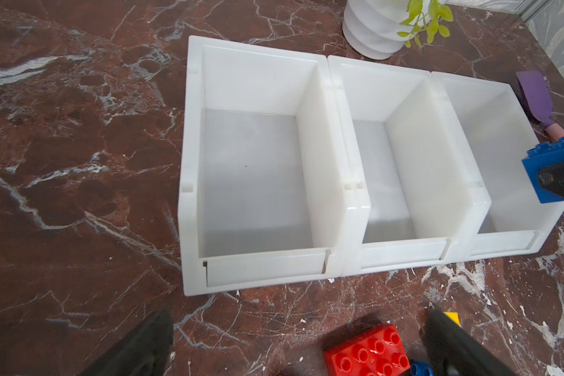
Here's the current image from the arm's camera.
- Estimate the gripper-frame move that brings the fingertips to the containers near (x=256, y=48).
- left by 3.2 cm / up by 7.8 cm / forward by 18.6 cm
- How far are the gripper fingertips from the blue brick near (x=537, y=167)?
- 24.9 cm
